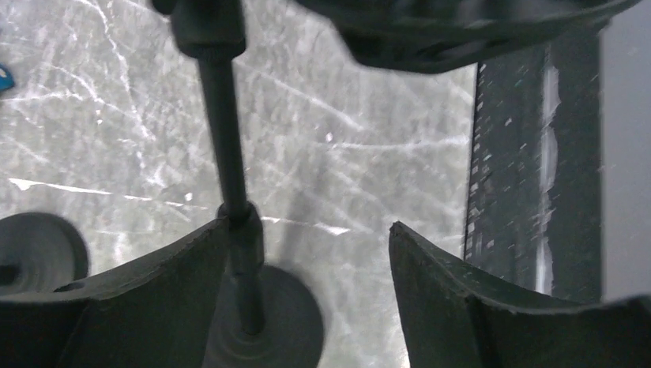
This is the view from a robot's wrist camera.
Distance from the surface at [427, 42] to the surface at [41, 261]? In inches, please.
Around 14.3 in
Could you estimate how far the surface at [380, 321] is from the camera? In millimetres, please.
Around 293 mm
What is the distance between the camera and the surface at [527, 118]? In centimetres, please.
Around 32.6 cm
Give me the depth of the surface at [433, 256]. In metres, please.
Around 0.102 m
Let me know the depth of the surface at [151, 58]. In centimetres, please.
Around 34.6 cm
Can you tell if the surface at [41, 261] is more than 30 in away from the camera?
No
